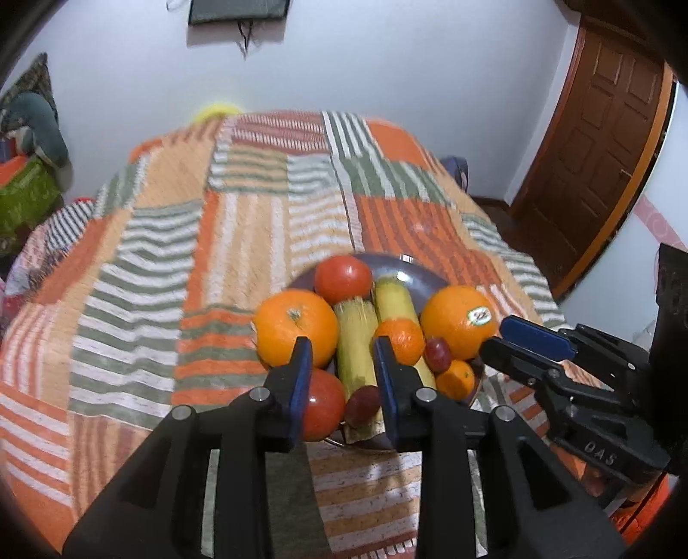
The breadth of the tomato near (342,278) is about 4.9 centimeters.
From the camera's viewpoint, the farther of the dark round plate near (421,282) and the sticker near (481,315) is the dark round plate.
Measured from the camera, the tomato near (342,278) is 21.6 centimeters away.
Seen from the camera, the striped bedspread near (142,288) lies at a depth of 22.5 centimeters.
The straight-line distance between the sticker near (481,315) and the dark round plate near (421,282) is 8.5 centimeters.
